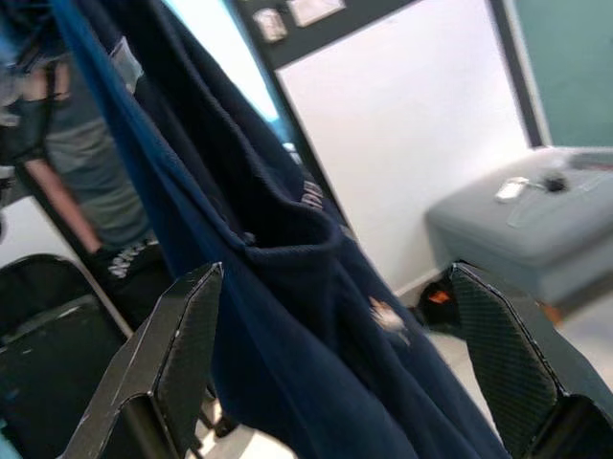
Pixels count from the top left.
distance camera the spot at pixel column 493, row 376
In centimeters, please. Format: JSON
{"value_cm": 8.7}
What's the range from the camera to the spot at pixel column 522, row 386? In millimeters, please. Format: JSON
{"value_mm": 76}
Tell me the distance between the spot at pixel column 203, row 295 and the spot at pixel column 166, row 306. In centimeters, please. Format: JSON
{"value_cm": 0.9}
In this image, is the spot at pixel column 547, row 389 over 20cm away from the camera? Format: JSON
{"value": false}
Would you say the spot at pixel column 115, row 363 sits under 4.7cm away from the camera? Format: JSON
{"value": false}
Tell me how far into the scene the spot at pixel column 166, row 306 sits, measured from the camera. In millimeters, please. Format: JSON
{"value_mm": 86}
